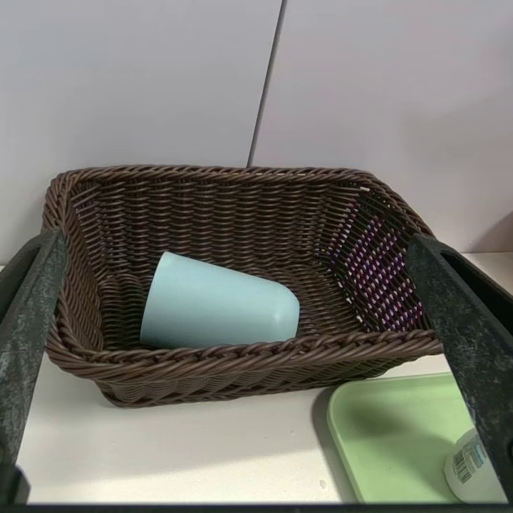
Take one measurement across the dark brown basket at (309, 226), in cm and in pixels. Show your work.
Actual span ≈ 18.5 cm
Edge pixels: (231, 168), (247, 394)
Apparent span = √((247 - 231)² + (394 - 168)²) = 227 px
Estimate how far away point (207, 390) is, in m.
0.327
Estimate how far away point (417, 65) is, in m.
0.368
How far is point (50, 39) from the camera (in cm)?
31.0
